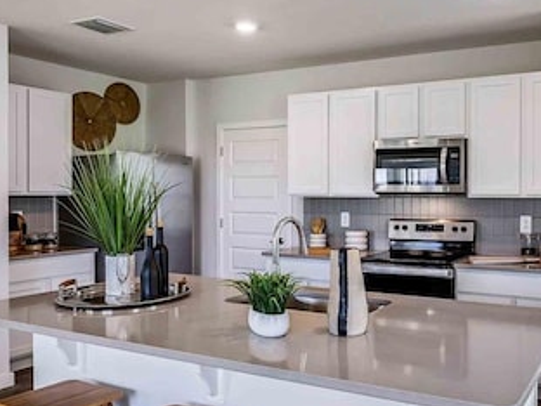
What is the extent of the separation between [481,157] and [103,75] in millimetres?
3767

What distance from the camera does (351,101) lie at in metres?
4.45

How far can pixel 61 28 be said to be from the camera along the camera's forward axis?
420 centimetres

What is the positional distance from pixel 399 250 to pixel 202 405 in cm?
257

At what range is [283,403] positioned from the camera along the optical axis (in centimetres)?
202

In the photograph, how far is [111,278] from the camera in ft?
8.26

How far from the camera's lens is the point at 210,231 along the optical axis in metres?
5.83

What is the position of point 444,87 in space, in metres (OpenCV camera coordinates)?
(1.27, -0.85, 3.95)

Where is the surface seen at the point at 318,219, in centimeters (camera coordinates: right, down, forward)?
(44, 15, 504)

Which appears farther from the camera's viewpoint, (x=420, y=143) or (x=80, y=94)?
(x=80, y=94)

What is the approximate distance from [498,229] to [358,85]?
67.0 inches

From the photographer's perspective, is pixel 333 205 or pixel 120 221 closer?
pixel 120 221

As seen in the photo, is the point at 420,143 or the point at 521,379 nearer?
the point at 521,379

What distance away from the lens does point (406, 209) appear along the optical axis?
4.54 meters

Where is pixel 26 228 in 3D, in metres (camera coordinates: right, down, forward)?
(-1.98, 0.20, 5.19)

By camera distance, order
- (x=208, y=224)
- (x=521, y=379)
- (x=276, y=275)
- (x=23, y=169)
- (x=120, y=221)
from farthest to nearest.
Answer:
1. (x=208, y=224)
2. (x=23, y=169)
3. (x=120, y=221)
4. (x=276, y=275)
5. (x=521, y=379)

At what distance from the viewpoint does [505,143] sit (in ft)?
12.1

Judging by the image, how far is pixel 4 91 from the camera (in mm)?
4238

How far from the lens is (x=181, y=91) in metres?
5.91

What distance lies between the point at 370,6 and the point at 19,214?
3.33 meters

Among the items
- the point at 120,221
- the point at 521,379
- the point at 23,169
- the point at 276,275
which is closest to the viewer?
the point at 521,379

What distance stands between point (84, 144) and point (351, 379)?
4.61 meters

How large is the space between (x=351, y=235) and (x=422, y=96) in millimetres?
1321
